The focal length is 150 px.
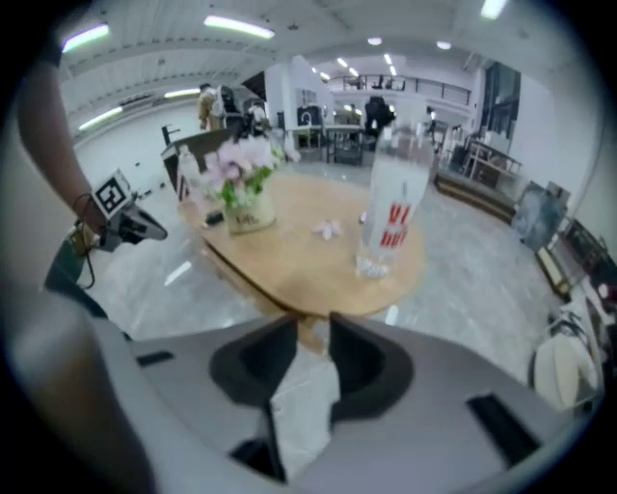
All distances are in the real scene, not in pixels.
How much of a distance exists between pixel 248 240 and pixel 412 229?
0.40 meters

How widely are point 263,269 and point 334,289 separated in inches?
5.00

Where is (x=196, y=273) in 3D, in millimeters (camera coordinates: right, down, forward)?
(-790, 204, 819)

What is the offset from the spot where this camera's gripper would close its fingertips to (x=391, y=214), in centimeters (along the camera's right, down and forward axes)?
(10.1, -8.7, 5.0)

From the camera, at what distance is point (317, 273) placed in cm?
24.0

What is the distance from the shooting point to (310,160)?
3410mm

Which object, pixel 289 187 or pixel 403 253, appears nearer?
pixel 403 253

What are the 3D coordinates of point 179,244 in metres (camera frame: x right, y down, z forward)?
(-1.214, 0.010, 1.051)

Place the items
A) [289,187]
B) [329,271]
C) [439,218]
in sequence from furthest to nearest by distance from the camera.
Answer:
[439,218] > [289,187] > [329,271]

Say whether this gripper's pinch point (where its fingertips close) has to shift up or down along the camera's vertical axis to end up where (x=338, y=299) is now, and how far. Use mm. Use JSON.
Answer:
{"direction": "down", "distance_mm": 30}

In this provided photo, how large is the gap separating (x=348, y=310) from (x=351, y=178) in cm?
230.8

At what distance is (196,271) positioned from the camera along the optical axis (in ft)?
2.73

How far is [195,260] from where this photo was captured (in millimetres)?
907

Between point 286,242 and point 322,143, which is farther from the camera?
point 322,143

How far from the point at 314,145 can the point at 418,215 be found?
10.249 ft

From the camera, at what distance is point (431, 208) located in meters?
1.40

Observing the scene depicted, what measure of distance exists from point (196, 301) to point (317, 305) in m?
0.86

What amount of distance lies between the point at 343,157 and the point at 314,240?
3.38 metres

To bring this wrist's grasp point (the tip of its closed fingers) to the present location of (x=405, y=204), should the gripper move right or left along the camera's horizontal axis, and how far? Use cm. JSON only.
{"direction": "right", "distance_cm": 11.1}

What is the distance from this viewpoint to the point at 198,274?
812mm

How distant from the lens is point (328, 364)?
0.47m

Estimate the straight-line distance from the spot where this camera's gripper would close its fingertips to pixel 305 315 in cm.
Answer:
10.8

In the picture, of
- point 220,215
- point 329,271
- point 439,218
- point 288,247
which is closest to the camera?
point 329,271

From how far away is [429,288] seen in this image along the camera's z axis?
2.244ft

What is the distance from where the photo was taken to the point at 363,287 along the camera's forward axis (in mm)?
216

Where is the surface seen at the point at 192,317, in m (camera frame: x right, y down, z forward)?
(-0.642, 0.398, 0.591)
